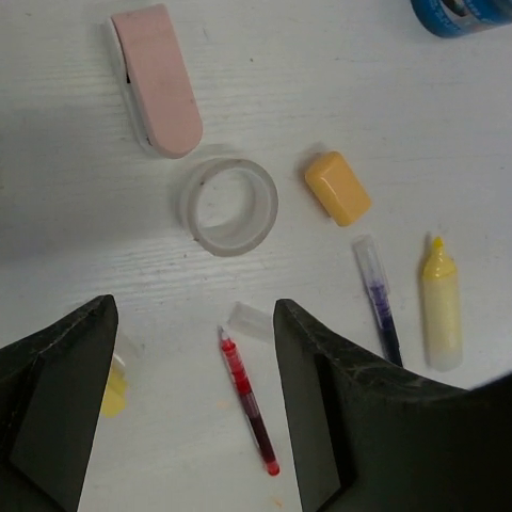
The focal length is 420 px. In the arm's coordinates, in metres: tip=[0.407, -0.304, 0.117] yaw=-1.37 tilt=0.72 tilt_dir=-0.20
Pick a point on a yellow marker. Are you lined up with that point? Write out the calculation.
Yellow marker: at (441, 272)
Where the gripper would land if lowered vertically: (148, 256)
Gap right in the picture ≈ 0.191 m
Gap up in the picture ≈ -0.021 m
Picture right, in the arm's axes = (cos(yaw), sin(yaw)) = (cos(-1.37), sin(-1.37)) = (0.199, -0.980)
Picture up, in the arm's axes = (-sin(yaw), cos(yaw)) = (0.980, 0.199)
Move = gap right × picture right + gap up × picture up = 0.191 × (0.199, -0.980) + (-0.021) × (0.980, 0.199) = (0.017, -0.191) m
Target = tip + move = (0.407, -0.304) + (0.017, -0.191) = (0.424, -0.495) m
Distance to move = √(0.017² + (-0.191)²) = 0.192 m
Lined up (within 0.02 m)? 0.192 ≥ 0.02, so no
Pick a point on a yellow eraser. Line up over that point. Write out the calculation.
Yellow eraser: at (334, 184)
Where the gripper would land if lowered vertically: (148, 256)
Gap right in the picture ≈ 0.099 m
Gap up in the picture ≈ 0.038 m
Picture right, in the arm's axes = (cos(yaw), sin(yaw)) = (cos(-1.37), sin(-1.37)) = (0.199, -0.980)
Picture up, in the arm's axes = (-sin(yaw), cos(yaw)) = (0.980, 0.199)
Move = gap right × picture right + gap up × picture up = 0.099 × (0.199, -0.980) + 0.038 × (0.980, 0.199) = (0.057, -0.089) m
Target = tip + move = (0.407, -0.304) + (0.057, -0.089) = (0.464, -0.393) m
Distance to move = √(0.057² + (-0.089)²) = 0.106 m
Lined up before the move (within 0.02 m)? 0.106 ≥ 0.02, so no
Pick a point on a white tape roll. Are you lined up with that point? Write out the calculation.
White tape roll: at (234, 237)
Where the gripper would land if lowered vertically: (148, 256)
Gap right in the picture ≈ 0.048 m
Gap up in the picture ≈ 0.009 m
Picture right, in the arm's axes = (cos(yaw), sin(yaw)) = (cos(-1.37), sin(-1.37)) = (0.199, -0.980)
Picture up, in the arm's axes = (-sin(yaw), cos(yaw)) = (0.980, 0.199)
Move = gap right × picture right + gap up × picture up = 0.048 × (0.199, -0.980) + 0.009 × (0.980, 0.199) = (0.018, -0.045) m
Target = tip + move = (0.407, -0.304) + (0.018, -0.045) = (0.425, -0.349) m
Distance to move = √(0.018² + (-0.045)²) = 0.048 m
Lined up (within 0.02 m)? 0.048 ≥ 0.02, so no
